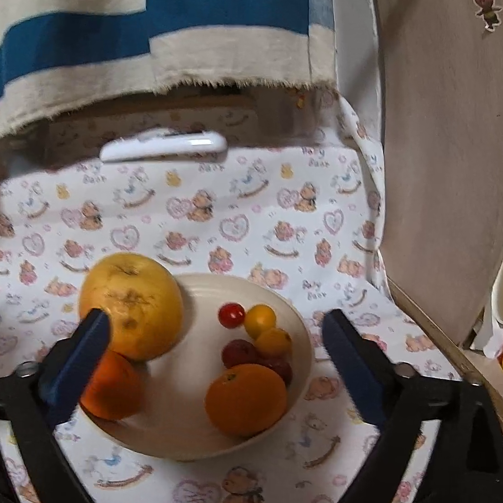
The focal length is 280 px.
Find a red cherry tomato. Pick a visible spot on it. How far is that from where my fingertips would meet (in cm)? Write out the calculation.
Where the fingertips would meet: at (218, 309), depth ≈ 12.9 cm
Red cherry tomato: at (231, 314), depth ≈ 23.6 cm
Forward = object depth - fingertip depth = 23.6 - 12.9 = 10.7 cm
Right of the fingertips ≈ 1.2 cm
Down from the fingertips ≈ 3.5 cm
Total distance = √(forward² + right² + down²) = √(10.7² + 1.2² + 3.5²) = 11.3 cm
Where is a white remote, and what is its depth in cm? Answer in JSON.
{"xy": [167, 147], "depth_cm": 27.7}
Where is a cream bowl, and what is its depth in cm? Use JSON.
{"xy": [289, 316], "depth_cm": 22.6}
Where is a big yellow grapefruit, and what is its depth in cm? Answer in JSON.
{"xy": [135, 308], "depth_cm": 17.9}
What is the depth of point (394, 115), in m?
0.264
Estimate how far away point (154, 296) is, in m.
0.189
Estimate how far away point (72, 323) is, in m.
0.254
